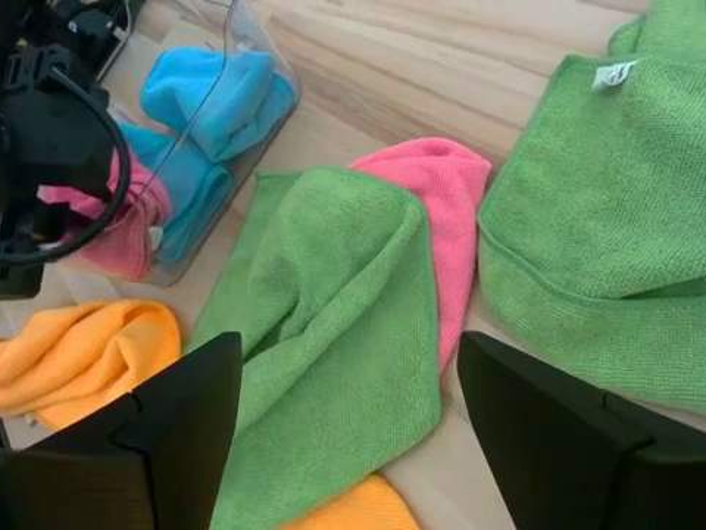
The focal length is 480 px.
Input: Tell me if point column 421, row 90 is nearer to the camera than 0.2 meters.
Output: nope
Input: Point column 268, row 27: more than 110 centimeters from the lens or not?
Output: nope
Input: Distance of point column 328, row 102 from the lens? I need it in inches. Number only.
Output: 15.9
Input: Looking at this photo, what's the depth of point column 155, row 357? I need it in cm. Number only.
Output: 36.6
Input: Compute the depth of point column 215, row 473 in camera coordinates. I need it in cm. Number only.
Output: 8.5
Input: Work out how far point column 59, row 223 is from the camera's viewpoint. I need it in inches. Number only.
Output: 11.7
